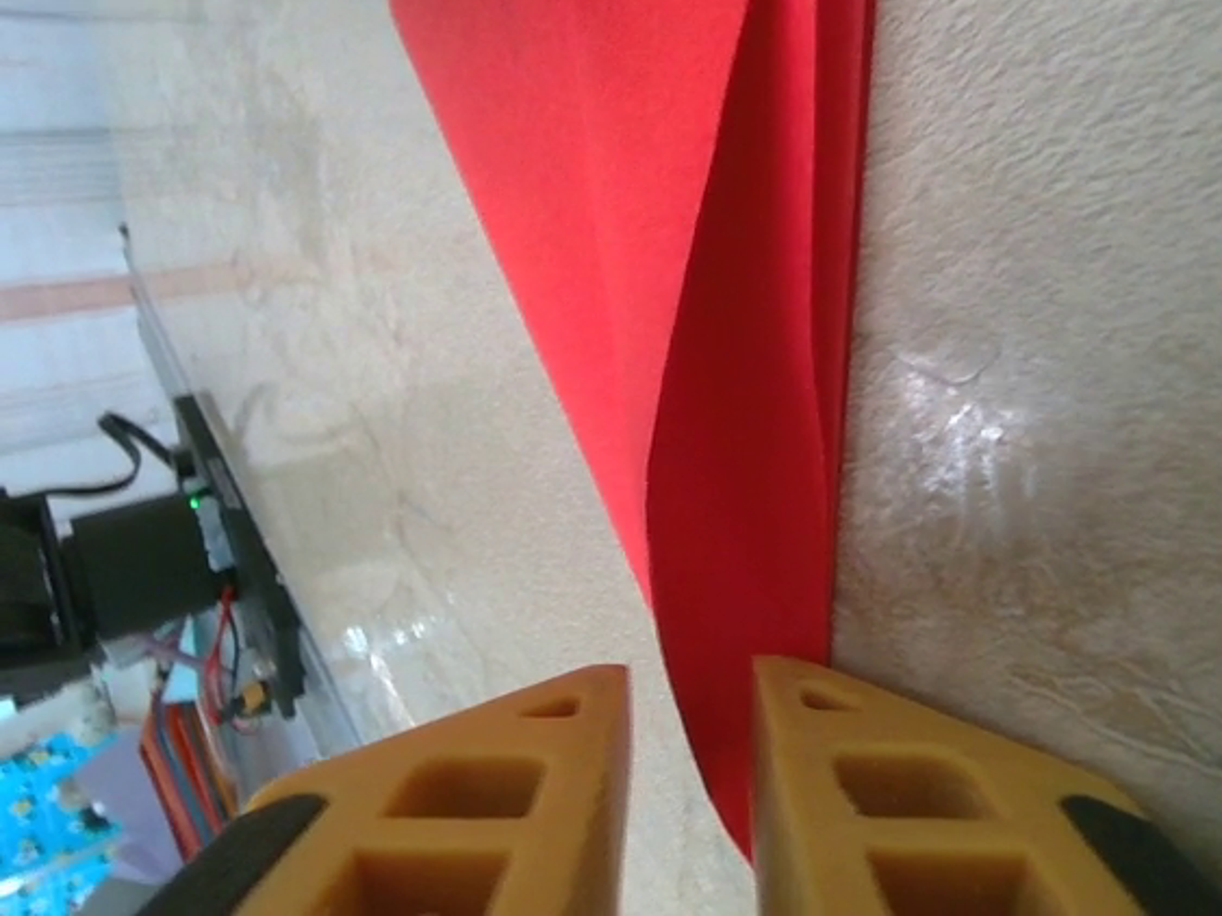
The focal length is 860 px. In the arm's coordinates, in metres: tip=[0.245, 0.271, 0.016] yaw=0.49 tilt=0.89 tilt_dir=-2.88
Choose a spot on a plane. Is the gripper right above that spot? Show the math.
Plane: pixel (739, 374)
Spot straight below the gripper: (705, 692)
Offset right in the image ≈ 0.002 m
Offset up in the image ≈ 0.038 m
Image right, in the arm's axes = (cos(yaw), sin(yaw)) = (cos(0.49), sin(0.49)) = (0.882, 0.471)
Image up, in the arm's axes = (-sin(yaw), cos(yaw)) = (-0.471, 0.882)
Move = offset right × image right + offset up × image up = 0.002 × (0.882, 0.471) + 0.038 × (-0.471, 0.882) = (-0.016, 0.034) m
New position = tip + move = (0.245, 0.271) + (-0.016, 0.034) = (0.229, 0.305) m
Length of the move = √((-0.016)² + 0.034²) = 0.038 m
Lined up (within 0.02 m)? 0.038 ≥ 0.02, so no
